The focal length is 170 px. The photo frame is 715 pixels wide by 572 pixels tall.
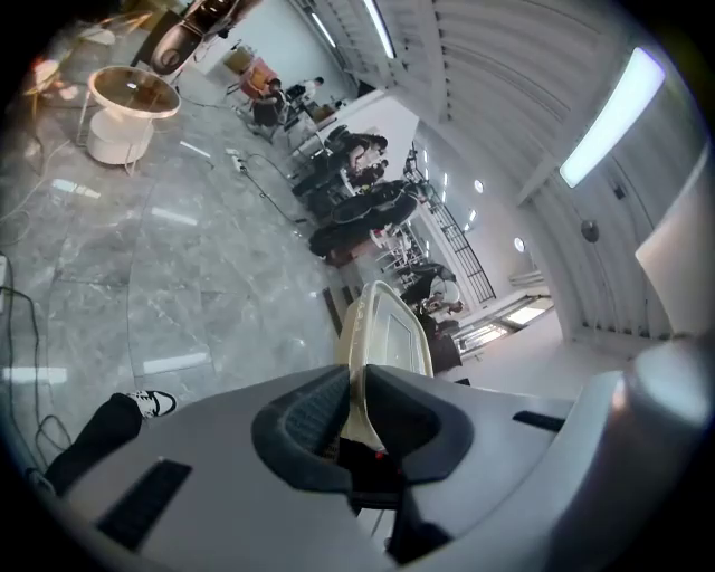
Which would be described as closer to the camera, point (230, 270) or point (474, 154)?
point (230, 270)

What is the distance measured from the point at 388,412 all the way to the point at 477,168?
346.9cm

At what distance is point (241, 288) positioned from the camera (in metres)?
1.14

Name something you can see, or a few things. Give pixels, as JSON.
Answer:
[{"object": "container", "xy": [388, 331]}]

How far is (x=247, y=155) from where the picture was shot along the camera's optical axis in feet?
5.91

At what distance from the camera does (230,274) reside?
3.591 feet

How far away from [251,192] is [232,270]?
113.8 centimetres

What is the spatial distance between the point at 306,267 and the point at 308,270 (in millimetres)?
50

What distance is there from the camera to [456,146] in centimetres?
227.7

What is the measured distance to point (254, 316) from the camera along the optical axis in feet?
3.75

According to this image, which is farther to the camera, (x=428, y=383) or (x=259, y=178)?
(x=259, y=178)

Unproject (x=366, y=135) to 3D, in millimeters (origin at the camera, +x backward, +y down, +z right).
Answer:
(-2045, -2198, 159)

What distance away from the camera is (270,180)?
2118mm

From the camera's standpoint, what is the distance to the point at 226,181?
1341mm

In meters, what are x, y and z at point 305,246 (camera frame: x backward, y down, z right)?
(-2.243, -0.511, -0.695)

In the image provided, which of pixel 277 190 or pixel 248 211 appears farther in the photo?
pixel 277 190

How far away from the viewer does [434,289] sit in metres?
2.62

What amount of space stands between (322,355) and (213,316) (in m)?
1.05
